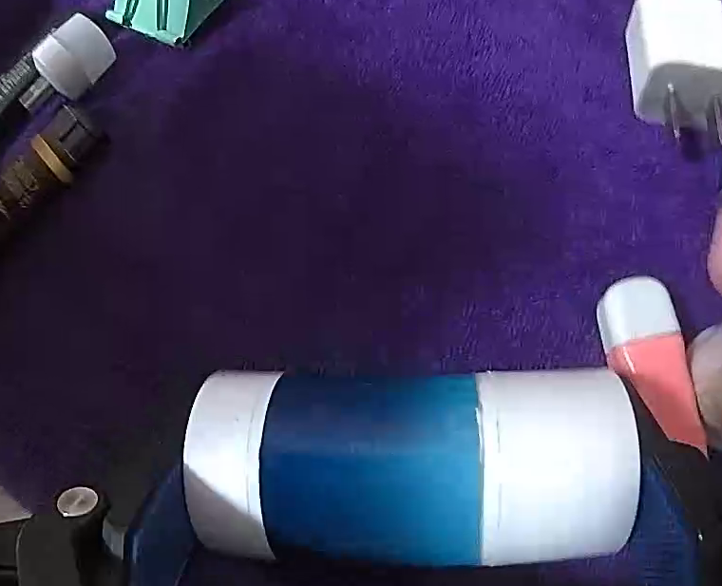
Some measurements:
<question>What's farther from the viewpoint: point x=548, y=122 or point x=610, y=435?</question>
<answer>Point x=548, y=122.</answer>
<question>What's farther from the viewpoint: point x=434, y=31 or point x=420, y=329?</question>
<answer>Point x=434, y=31.</answer>
<question>How far does the camera sit from point x=331, y=304?</question>
<answer>Roughly 135mm.</answer>
<question>does the camera sit more than 70mm from point x=354, y=131
Reply YES or NO.</question>
<answer>YES.</answer>
<question>Depth reading at point x=289, y=228?</question>
<answer>Roughly 143mm.</answer>
<question>What's the straight distance from point x=548, y=122 over to point x=434, y=31?</question>
<answer>Roughly 45mm.</answer>
